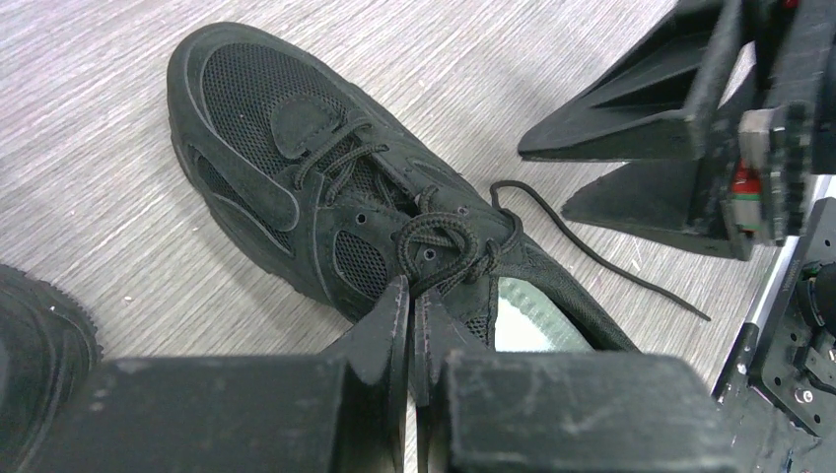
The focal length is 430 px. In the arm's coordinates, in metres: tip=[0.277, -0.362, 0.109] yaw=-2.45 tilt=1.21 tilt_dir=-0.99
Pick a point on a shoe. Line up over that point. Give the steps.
Shoe: at (343, 207)
Going straight down, the gripper lands at: (364, 321)
Error right in the picture ≈ -0.022 m
Error up in the picture ≈ 0.034 m
Picture right, in the arm's axes = (cos(yaw), sin(yaw)) = (cos(-2.45), sin(-2.45)) = (-0.770, -0.638)
Picture up, in the arm's axes = (-sin(yaw), cos(yaw)) = (0.638, -0.770)
Move = error right × picture right + error up × picture up = -0.022 × (-0.770, -0.638) + 0.034 × (0.638, -0.770) = (0.039, -0.012) m
Target = tip + move = (0.277, -0.362) + (0.039, -0.012) = (0.316, -0.374) m
Distance to move = √(0.039² + (-0.012)²) = 0.041 m
Lined up before moving (within 0.02 m)? 0.041 ≥ 0.02, so no
